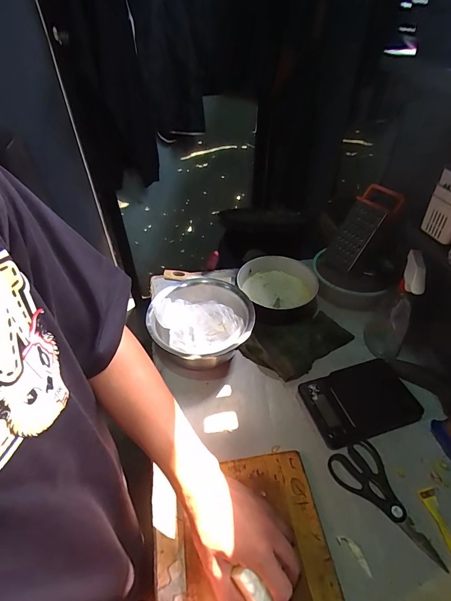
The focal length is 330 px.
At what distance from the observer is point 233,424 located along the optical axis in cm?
60.3

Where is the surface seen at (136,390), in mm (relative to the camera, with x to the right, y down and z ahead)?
(-111, 113, 409)

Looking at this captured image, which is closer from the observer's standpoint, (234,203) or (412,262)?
(412,262)

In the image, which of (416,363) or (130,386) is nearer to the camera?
(130,386)

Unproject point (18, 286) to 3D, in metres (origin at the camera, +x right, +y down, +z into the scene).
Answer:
(-0.164, -0.011, 0.260)

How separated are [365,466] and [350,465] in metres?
0.02

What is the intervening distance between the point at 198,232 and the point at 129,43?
0.93 metres

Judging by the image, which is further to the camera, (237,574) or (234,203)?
(234,203)

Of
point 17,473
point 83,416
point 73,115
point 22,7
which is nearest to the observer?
point 17,473

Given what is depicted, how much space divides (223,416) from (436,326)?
439mm

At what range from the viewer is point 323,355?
70.7cm

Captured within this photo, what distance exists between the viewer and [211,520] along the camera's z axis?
38.5cm

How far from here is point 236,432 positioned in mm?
596

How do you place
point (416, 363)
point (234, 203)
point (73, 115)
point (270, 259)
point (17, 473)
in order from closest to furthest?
1. point (17, 473)
2. point (416, 363)
3. point (270, 259)
4. point (73, 115)
5. point (234, 203)

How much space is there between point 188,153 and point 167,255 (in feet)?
1.95

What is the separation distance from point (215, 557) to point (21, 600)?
0.643 feet

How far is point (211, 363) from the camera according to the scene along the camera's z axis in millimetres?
668

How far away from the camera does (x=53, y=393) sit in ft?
0.95

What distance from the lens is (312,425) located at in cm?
59.6

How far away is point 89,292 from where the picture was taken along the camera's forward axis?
37.6 centimetres

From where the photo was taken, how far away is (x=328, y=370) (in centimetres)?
67.4

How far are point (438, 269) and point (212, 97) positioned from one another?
5.174 feet

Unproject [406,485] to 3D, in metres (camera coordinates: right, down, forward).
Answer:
(0.292, 0.299, 0.529)
